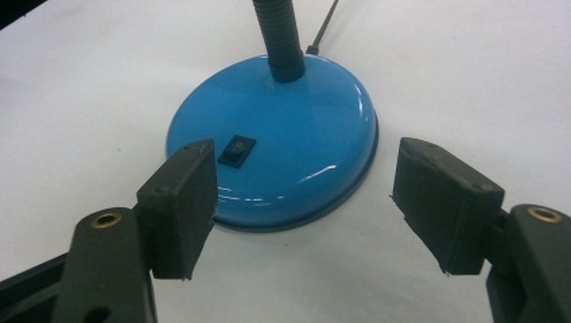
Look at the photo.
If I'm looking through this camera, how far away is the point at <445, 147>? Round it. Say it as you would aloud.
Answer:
eighteen centimetres
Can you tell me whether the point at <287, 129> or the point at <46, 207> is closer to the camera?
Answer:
the point at <287, 129>
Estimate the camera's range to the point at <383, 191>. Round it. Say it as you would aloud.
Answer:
seventeen centimetres
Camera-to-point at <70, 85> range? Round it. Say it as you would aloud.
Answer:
thirty centimetres
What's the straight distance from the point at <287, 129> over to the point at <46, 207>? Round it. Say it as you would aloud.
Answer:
eighteen centimetres
